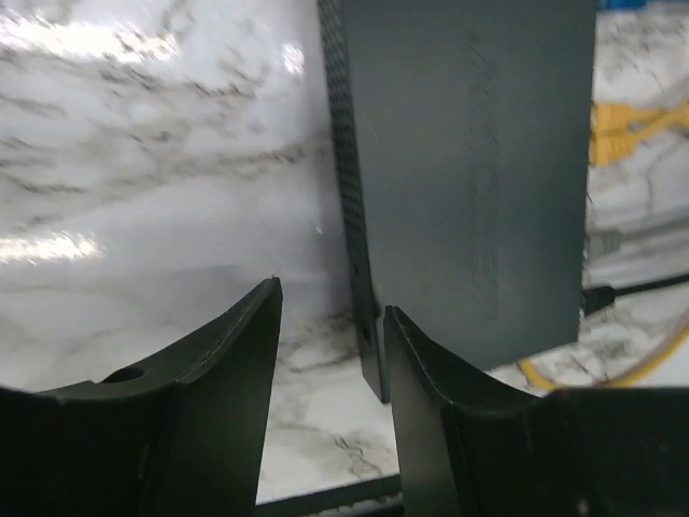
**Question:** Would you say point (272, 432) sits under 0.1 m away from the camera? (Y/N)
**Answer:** N

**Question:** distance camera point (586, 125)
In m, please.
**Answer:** I'd say 0.164 m.

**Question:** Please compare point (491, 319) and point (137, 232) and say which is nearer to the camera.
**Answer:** Point (137, 232) is nearer.

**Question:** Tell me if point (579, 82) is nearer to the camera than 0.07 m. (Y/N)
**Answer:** N

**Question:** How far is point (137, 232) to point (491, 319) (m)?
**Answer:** That's roughly 0.141 m.

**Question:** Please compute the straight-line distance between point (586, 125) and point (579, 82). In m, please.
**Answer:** It comes to 0.017 m.

